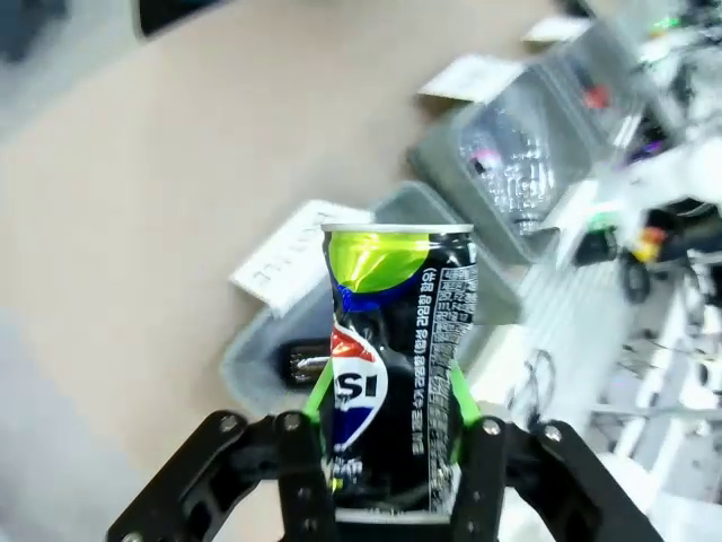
[request] Judging from the image, how far is the dark Pepsi can at (401, 328) from point (280, 110)?
[reply] Roughly 19.2 inches.
[request] How much farther into the scene does the dark Pepsi can at (401, 328) lie than point (297, 478)?
[reply] By about 1.3 inches.
[request] How much larger is the depth of point (267, 61) than that of point (376, 384)?
[reply] Around 16.3 inches deeper.
